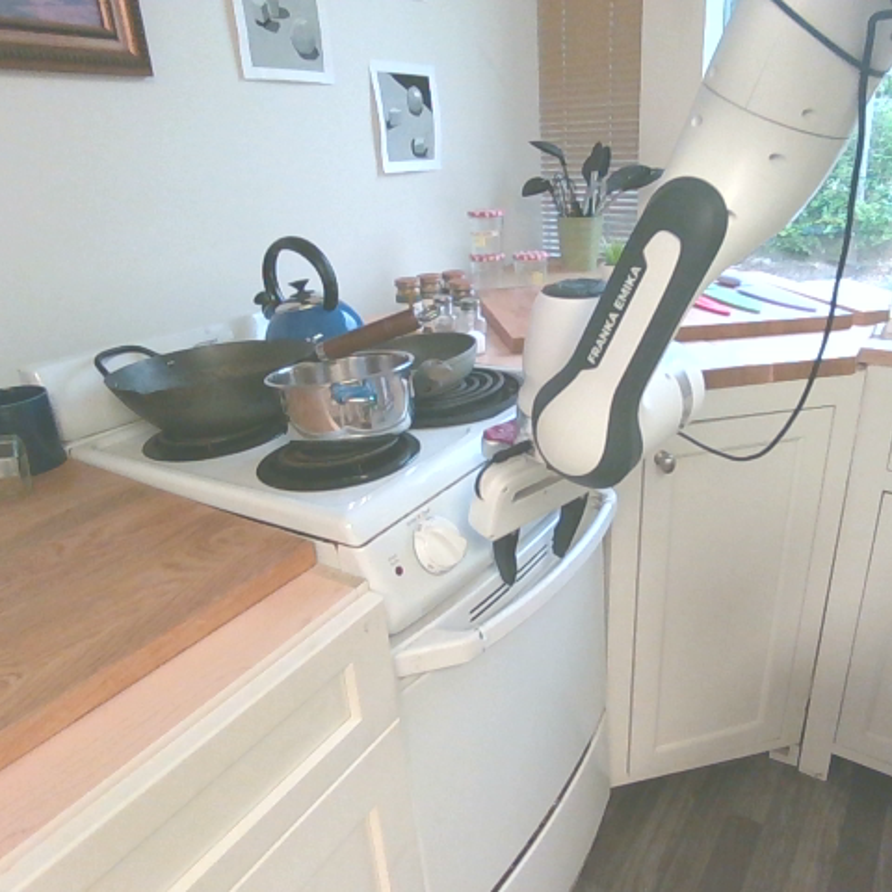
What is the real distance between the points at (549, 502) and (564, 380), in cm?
22.8
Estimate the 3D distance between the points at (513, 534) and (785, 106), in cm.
47.7
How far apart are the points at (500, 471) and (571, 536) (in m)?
0.187
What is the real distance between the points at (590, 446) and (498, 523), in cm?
19.3
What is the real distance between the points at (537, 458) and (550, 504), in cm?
7.8
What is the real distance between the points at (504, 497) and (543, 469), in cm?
5.4
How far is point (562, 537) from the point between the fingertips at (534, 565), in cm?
4.8
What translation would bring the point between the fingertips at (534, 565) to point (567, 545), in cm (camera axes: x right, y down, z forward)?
4.1, -2.3, 0.8
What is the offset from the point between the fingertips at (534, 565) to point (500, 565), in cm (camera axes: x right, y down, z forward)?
-4.0, -0.6, -3.9
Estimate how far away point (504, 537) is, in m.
0.795
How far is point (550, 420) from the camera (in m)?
0.607
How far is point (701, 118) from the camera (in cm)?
51.9
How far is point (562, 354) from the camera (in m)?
0.680
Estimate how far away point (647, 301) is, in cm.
53.8
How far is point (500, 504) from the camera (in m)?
0.737
